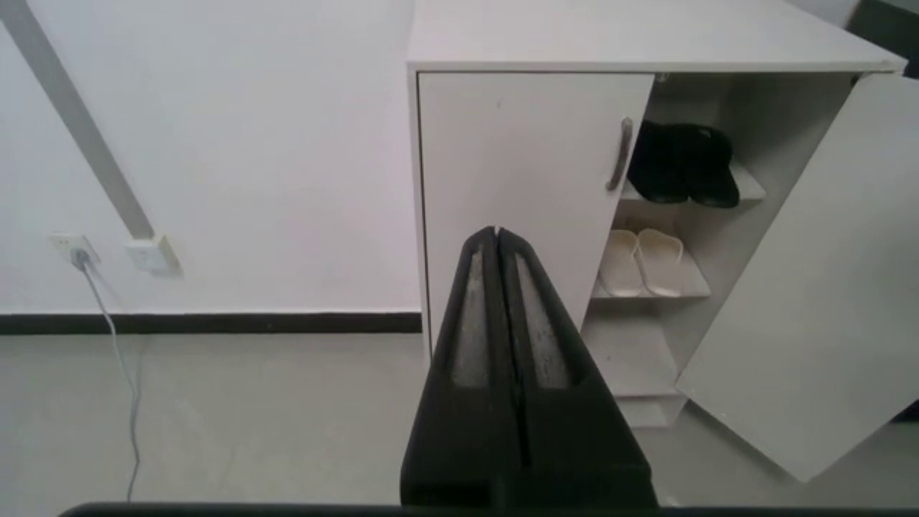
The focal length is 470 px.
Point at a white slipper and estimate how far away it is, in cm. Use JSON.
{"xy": [658, 246], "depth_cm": 96.0}
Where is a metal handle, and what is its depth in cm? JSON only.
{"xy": [626, 121], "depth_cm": 56.3}
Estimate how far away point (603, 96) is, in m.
0.544
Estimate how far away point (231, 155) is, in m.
0.921
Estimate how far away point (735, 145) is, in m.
0.826
